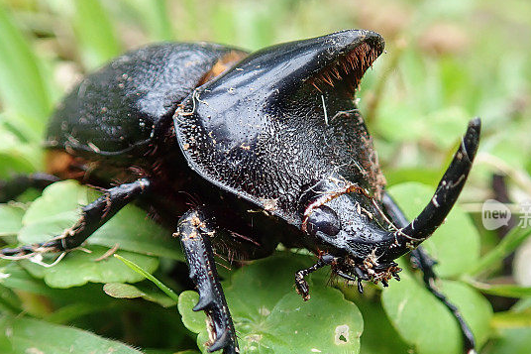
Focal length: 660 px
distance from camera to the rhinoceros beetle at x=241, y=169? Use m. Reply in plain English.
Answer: The distance between the camera and the rhinoceros beetle at x=241, y=169 comes out to 0.058 metres.
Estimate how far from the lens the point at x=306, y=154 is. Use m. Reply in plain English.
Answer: Relative to the camera, the point at x=306, y=154 sits at a depth of 0.057 metres.
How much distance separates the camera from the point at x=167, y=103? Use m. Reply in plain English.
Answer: The point at x=167, y=103 sits 0.065 metres from the camera.
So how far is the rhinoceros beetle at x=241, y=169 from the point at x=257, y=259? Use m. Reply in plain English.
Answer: The distance from the rhinoceros beetle at x=241, y=169 to the point at x=257, y=259 is 0.009 metres.
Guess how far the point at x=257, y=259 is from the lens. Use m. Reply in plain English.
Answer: Along the camera's viewing axis, the point at x=257, y=259 is 0.061 metres out.
